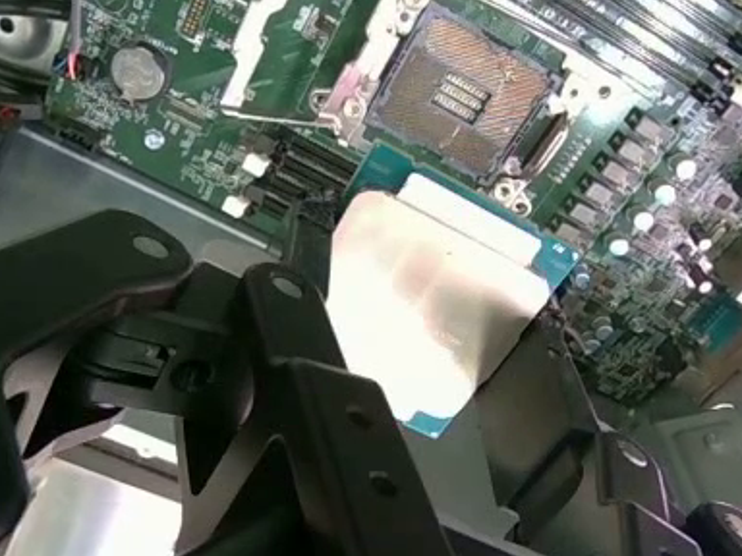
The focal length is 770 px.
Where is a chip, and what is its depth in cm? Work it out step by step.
Location: (458, 95)
Opposite edges: (396, 61), (520, 132)
Span in the image = sqrt((520 - 396)^2 + (132 - 61)^2) = 143 px
Real span: about 5.6 cm
Depth = focal length * real span / span in the image = 770 * 5.6 / 143 = 30.2 cm
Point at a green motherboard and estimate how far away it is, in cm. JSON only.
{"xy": [638, 62], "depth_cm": 28.5}
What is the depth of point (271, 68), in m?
0.291
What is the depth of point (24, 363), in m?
0.081
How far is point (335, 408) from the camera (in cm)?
8.7
